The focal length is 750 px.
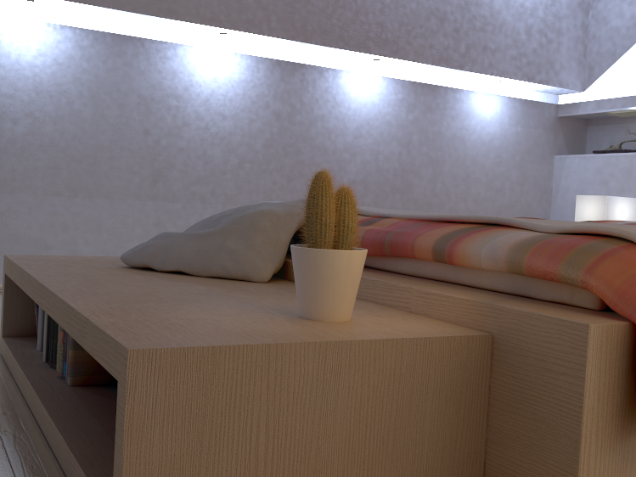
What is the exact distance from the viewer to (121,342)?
1.06 meters

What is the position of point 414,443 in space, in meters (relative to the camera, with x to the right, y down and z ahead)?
(0.16, 0.34, 1.26)

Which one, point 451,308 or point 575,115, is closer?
point 451,308

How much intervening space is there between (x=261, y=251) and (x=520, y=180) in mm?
3507

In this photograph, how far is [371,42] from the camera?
4.21 metres

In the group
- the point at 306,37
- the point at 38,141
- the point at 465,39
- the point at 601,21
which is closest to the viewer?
the point at 38,141

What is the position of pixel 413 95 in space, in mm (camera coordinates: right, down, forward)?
(587, -883, 4634)

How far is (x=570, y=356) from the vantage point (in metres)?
1.17

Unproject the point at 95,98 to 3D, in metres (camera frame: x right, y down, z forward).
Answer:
(-1.10, -0.70, 3.73)

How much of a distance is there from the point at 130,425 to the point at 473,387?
596 mm

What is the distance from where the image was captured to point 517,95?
504 centimetres

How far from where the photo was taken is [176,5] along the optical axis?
12.0ft

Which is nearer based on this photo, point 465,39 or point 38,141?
point 38,141

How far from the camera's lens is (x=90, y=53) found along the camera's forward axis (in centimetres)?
371

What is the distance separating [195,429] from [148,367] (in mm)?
117

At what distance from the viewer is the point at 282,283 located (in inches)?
77.5

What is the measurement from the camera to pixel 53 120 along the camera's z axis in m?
3.64

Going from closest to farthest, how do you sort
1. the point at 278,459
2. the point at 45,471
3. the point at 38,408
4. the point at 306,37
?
the point at 278,459
the point at 45,471
the point at 38,408
the point at 306,37

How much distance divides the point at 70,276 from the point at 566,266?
1167 mm

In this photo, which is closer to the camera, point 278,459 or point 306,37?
point 278,459

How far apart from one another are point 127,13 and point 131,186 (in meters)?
0.85

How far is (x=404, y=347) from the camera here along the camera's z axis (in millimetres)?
1234

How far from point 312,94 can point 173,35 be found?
33.8 inches
